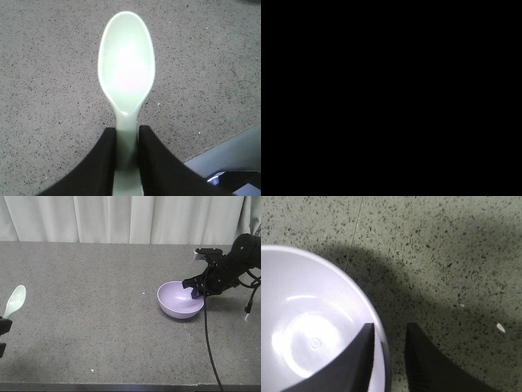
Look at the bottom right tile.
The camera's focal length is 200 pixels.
### Tell me the distance between the camera and the small round lavender plastic bowl at [310, 319]. Tell me briefly.
Looks like 16.5 centimeters.

### Distance from camera: which is greater, the point at [276, 269] or the point at [439, 322]? Answer in a sentence.
The farther one is the point at [439, 322].

### How far does the point at [428, 258] lie from the point of view of this shot? Tell me briefly.
16.4 centimeters or so.

### How far is the point at [304, 208] from me, looking through this camera? Tell me briefly.
Maybe 17.2 centimeters.

### distance from camera to the point at [472, 307]? Tell me briefly.
15.8 centimeters from the camera.

### Along the viewing direction, how far away is the point at [362, 243]? Tell me briefly.
Maybe 16.6 centimeters.

### Tell me the distance between the camera and the point at [396, 329]. Tell me briefly.
Looks like 16.4 centimeters.

### How far apart are the small round lavender plastic bowl at [310, 319] and the point at [396, 329] in real space, point to point? Answer in a sentence.
That's roughly 7.0 centimeters.

